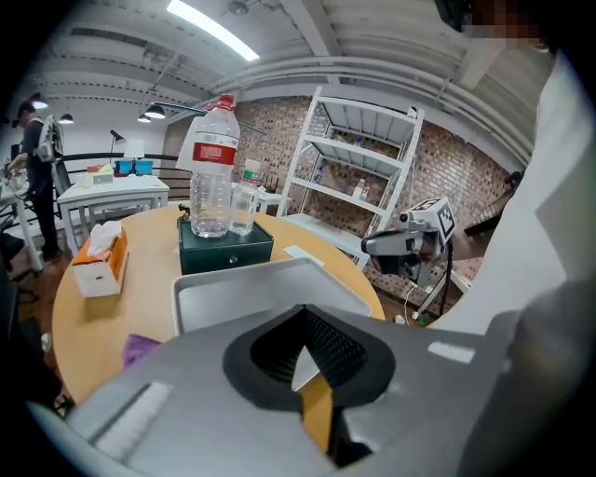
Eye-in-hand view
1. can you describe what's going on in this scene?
a gripper is reaching over a round wooden table that has an empty grey tray, a tissue box and clear plastic bottles standing on a dark green box. behind it there's a white shelving unit against a brick wall, and a person in dark clothes stands near some white tables on the left.
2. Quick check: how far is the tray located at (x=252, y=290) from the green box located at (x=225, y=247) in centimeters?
about 11.8 centimeters
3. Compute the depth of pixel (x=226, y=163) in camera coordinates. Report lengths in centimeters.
about 25.7 centimeters
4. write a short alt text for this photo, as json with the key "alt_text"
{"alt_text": "wrist camera view of a round wooden table with a tray, a tissue box and plastic bottles, in a room with brick walls"}
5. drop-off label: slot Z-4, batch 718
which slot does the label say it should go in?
the label says it should go in slot Z-4.
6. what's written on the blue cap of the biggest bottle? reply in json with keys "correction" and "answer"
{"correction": "the cap on the biggest bottle is red, not blue", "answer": null}
